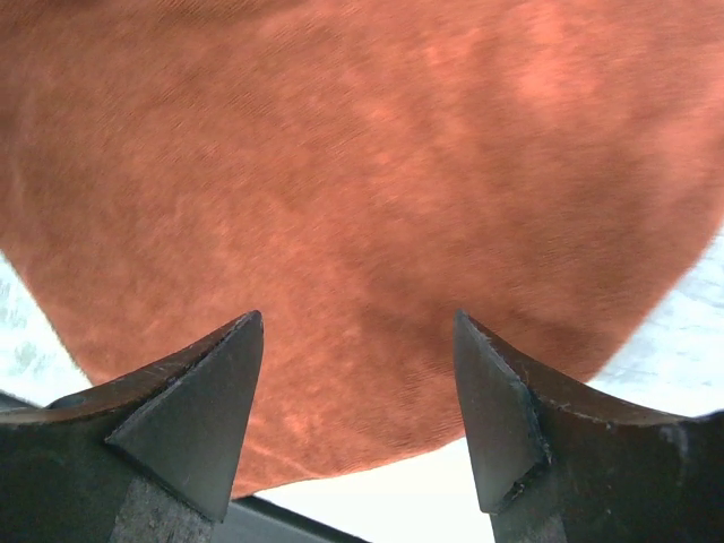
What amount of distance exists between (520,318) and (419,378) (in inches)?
2.19

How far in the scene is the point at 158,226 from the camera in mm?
216

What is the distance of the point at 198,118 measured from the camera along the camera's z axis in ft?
0.644

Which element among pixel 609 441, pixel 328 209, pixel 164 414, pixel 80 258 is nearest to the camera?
pixel 609 441

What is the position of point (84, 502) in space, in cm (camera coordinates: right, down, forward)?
(-4.0, 3.3, 6.2)

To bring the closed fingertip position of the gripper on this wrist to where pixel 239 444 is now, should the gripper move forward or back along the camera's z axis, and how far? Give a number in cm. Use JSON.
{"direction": "back", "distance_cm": 2.4}

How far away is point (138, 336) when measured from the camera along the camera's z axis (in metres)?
0.237

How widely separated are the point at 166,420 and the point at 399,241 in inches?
5.16

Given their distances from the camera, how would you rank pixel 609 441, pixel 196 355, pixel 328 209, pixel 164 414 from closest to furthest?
1. pixel 609 441
2. pixel 164 414
3. pixel 196 355
4. pixel 328 209

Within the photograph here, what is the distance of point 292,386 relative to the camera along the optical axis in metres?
0.228

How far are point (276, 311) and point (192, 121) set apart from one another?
9.5cm

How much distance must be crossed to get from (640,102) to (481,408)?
13.3 cm

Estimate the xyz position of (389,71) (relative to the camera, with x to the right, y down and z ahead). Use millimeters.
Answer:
(7, -79, 177)

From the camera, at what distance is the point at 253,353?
0.454ft

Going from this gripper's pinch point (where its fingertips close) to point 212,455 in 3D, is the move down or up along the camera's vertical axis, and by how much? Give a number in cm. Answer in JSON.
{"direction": "down", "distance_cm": 2.5}

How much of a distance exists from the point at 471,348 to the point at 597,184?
3.87 inches

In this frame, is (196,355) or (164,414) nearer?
(164,414)

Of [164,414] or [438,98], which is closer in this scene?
[164,414]

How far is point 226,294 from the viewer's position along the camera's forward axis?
0.720 ft

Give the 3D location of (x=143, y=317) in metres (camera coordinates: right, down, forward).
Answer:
(-0.120, 0.025, 0.233)

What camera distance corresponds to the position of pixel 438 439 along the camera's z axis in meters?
0.221

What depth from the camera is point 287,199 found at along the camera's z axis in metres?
0.200

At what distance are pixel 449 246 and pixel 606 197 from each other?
0.212 ft

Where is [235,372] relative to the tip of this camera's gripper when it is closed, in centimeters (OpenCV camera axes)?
(-3.1, 1.0, -2.9)

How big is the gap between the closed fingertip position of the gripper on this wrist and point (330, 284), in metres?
0.061

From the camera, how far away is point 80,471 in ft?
0.191
